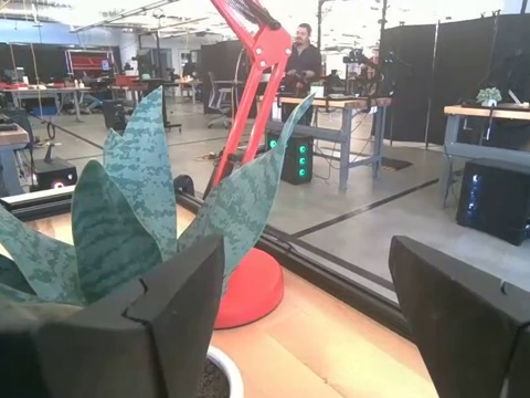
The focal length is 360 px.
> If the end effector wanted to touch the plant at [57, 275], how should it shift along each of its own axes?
left 110mm, down 35mm, forward 45mm
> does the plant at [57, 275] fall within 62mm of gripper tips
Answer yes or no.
no
